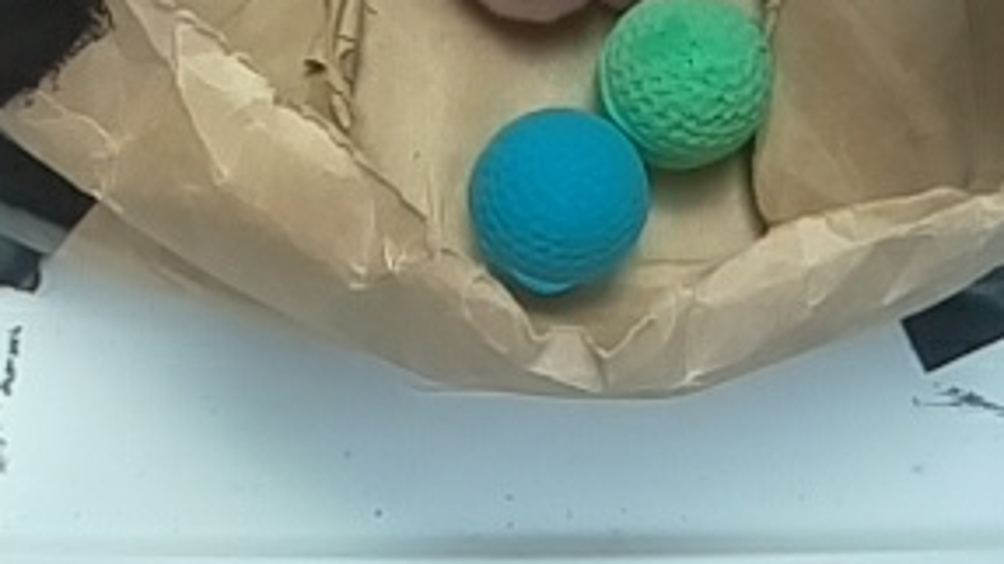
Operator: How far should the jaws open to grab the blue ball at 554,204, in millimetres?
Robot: About 40 millimetres.
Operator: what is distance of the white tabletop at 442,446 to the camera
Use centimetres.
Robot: 28.2 centimetres.
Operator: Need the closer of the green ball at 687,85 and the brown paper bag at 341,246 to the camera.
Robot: Closer: the brown paper bag
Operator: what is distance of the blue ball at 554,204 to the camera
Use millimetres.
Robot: The camera is 254 millimetres from the blue ball at 554,204.
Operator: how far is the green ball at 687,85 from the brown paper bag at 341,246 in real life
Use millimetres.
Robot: About 122 millimetres apart.
